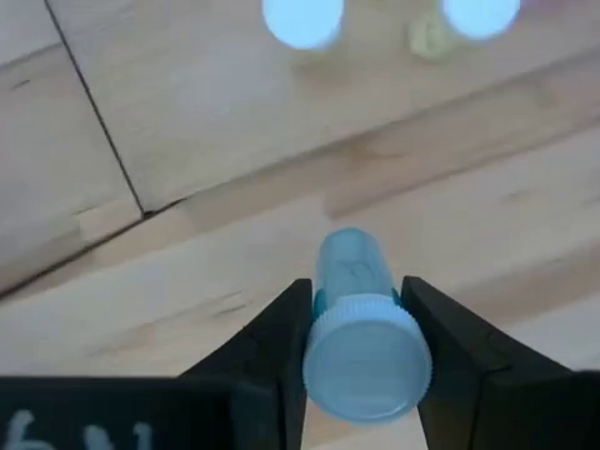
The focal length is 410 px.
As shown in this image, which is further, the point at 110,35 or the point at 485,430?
the point at 110,35

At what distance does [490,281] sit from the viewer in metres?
0.265

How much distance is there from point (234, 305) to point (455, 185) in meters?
0.162

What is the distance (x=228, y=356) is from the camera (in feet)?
0.213

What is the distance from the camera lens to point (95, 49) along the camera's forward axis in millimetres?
235

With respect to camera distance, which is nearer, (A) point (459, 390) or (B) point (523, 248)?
(A) point (459, 390)

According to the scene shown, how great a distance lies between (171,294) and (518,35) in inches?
10.46

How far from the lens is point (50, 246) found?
0.261 meters

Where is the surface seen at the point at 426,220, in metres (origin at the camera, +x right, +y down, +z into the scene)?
(0.081, -0.003, 0.257)

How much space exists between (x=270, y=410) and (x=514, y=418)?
0.036 meters

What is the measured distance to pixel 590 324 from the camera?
272mm

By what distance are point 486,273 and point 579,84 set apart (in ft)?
0.422

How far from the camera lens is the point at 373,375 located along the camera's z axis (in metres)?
0.082

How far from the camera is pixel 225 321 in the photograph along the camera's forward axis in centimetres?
27.2

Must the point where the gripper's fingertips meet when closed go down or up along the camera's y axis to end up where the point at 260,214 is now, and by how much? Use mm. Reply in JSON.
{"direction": "up", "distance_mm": 26}

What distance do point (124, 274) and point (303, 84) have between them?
16.5 centimetres

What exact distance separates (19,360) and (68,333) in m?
0.040

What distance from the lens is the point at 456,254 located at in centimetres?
26.1

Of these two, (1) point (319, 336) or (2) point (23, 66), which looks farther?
(2) point (23, 66)

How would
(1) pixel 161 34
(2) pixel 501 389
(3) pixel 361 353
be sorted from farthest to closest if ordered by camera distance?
(1) pixel 161 34, (3) pixel 361 353, (2) pixel 501 389

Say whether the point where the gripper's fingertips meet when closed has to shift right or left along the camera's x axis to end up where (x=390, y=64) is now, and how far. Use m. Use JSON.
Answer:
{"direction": "right", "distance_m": 0.038}

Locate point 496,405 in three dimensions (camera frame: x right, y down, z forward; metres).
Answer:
(0.029, 0.026, 0.058)

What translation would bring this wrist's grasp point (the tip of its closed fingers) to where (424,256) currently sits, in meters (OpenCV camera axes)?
(0.066, 0.001, 0.153)

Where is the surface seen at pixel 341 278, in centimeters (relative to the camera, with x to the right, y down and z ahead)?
(1.0, 1.3, 10.0)

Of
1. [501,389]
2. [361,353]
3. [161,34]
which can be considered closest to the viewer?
[501,389]

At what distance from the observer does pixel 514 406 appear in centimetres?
5.3

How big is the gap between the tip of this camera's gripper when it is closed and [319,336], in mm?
29
